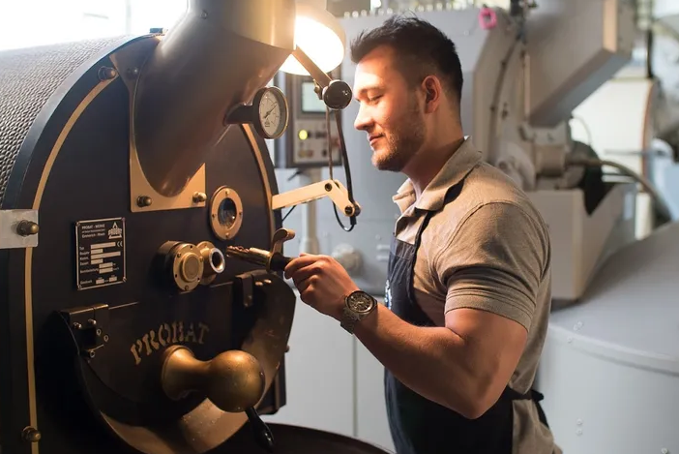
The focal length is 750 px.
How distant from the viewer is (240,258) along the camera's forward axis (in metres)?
1.02

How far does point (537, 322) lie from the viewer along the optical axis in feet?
3.98

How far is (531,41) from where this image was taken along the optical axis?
7.59ft

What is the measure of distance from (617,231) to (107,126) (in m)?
2.16

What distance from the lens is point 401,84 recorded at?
1277mm

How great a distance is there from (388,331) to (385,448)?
170mm

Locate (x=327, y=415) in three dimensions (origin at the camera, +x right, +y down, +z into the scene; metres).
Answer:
(-0.04, 0.56, 2.23)

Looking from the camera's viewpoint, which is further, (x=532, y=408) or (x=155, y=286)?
(x=532, y=408)

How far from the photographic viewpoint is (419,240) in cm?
121

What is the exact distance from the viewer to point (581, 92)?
239 cm

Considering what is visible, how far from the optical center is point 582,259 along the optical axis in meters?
2.18

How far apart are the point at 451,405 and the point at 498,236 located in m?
0.24

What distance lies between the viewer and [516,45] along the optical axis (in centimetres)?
223

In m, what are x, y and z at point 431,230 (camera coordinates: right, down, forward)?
(0.15, 0.01, 1.19)

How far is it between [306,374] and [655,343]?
99 centimetres

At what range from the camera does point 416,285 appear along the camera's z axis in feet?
3.95

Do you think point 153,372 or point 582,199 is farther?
point 582,199

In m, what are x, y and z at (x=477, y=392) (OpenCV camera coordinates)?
(0.19, 0.22, 1.02)

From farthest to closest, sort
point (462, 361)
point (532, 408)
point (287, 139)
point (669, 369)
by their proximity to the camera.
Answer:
point (287, 139)
point (669, 369)
point (532, 408)
point (462, 361)

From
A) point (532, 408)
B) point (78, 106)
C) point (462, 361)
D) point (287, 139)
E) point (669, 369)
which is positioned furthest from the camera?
point (287, 139)

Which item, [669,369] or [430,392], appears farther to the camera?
[669,369]

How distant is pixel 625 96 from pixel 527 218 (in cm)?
325

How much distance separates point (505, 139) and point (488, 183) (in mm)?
1073
